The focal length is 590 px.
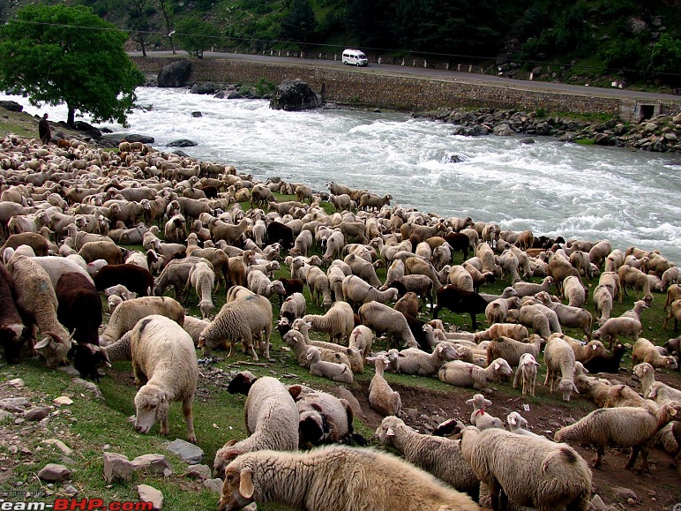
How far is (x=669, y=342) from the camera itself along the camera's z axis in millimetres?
12806

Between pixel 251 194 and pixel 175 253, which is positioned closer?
pixel 175 253

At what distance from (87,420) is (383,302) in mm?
8071

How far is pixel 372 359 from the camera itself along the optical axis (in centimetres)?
1059

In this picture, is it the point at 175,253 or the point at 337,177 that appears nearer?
the point at 175,253

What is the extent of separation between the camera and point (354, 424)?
8241 millimetres

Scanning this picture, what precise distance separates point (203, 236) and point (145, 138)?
2508 centimetres

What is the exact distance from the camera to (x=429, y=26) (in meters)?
61.0

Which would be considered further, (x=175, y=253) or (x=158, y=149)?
(x=158, y=149)

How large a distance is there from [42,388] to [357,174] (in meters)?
26.6

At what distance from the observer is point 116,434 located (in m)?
6.21

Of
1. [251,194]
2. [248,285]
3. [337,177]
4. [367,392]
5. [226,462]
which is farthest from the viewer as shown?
[337,177]

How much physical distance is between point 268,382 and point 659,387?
6.44 meters

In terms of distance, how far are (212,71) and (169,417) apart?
2714 inches

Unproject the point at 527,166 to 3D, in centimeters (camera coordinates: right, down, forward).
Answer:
(1079, -513, 3411)

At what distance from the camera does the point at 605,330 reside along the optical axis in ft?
44.1

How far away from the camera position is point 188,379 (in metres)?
7.05

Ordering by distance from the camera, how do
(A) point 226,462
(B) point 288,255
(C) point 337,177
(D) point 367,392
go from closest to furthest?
1. (A) point 226,462
2. (D) point 367,392
3. (B) point 288,255
4. (C) point 337,177

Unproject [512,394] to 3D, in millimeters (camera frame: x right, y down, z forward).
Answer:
(2993, 2431, 10319)

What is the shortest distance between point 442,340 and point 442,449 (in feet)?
16.4

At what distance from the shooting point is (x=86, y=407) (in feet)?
22.0

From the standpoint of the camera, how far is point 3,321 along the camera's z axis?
777cm

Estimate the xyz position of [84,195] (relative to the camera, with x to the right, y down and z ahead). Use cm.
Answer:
(-827, -194, 1912)
